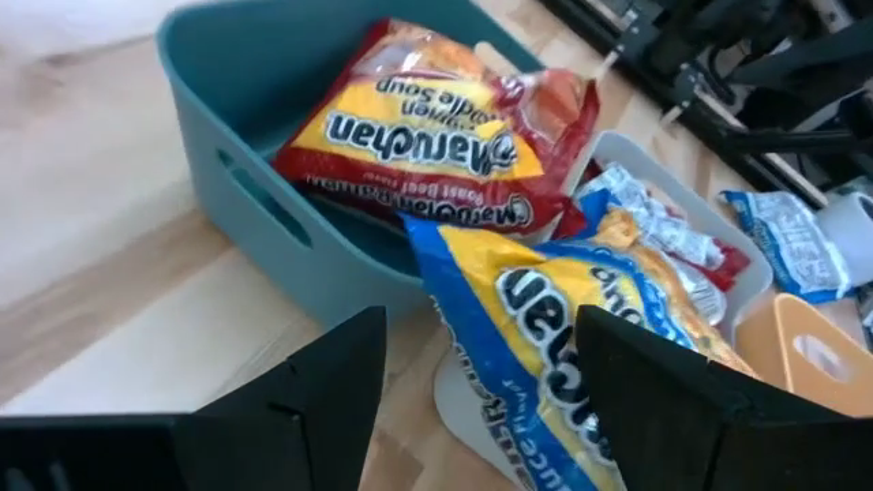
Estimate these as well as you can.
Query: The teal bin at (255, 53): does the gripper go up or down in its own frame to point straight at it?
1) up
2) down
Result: 1)
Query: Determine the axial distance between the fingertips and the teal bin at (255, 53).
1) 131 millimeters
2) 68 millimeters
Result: 1)
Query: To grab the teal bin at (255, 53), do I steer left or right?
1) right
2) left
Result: 2)
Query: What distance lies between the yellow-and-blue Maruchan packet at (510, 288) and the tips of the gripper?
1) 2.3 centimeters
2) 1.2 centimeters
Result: 2)
